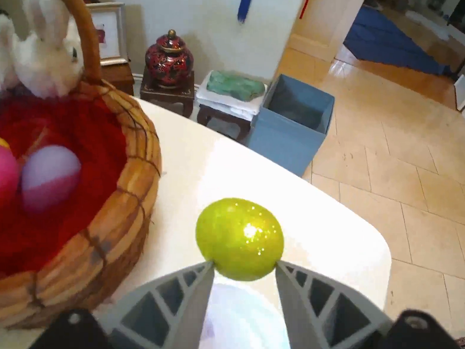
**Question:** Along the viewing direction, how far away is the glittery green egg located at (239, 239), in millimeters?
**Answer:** 112 millimeters or so.

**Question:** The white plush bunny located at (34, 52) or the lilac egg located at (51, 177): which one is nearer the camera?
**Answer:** The lilac egg, I think.

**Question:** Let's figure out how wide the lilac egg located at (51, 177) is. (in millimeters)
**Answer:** Around 43 millimeters across.

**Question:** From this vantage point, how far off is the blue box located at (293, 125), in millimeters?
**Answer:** Around 1292 millimeters.

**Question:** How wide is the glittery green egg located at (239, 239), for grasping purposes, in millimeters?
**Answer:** Something like 38 millimeters.

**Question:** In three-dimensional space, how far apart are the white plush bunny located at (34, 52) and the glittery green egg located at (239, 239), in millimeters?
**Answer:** About 240 millimeters.

